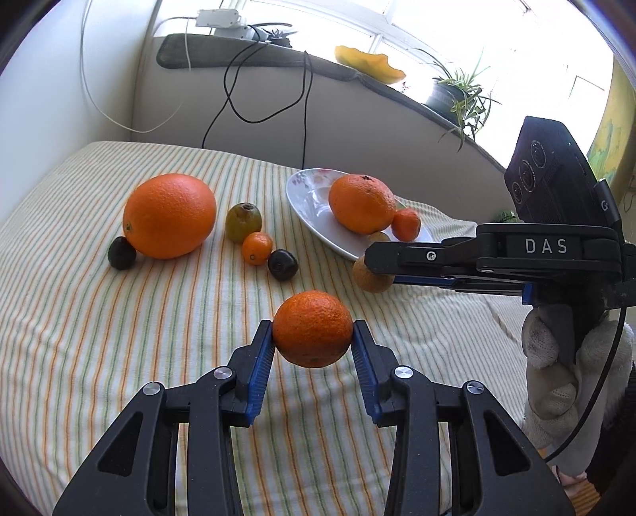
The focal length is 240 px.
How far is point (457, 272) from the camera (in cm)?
10.2
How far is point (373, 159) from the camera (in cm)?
55.2
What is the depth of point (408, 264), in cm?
12.3
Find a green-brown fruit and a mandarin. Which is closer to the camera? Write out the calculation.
Green-brown fruit: at (243, 222), depth ≈ 19.2 cm
Mandarin: at (312, 328), depth ≈ 10.1 cm
Compare the depths: 10.1 < 19.2
Closer to the camera: mandarin
